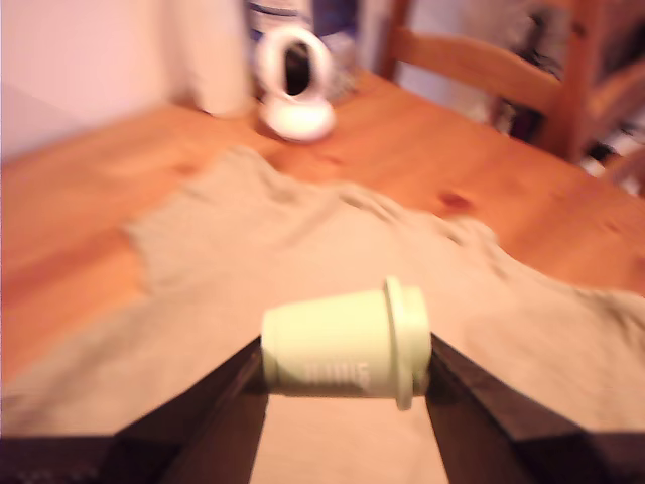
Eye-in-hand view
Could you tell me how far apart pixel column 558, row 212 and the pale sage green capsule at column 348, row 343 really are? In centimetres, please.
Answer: 42.4 centimetres
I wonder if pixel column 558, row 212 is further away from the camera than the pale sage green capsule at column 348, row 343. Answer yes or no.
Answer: yes
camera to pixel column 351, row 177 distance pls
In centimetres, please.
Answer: 50.4 centimetres
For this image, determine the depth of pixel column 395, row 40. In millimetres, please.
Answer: 756 millimetres
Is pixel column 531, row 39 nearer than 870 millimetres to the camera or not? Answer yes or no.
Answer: no
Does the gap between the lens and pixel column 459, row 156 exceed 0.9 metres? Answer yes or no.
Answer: no
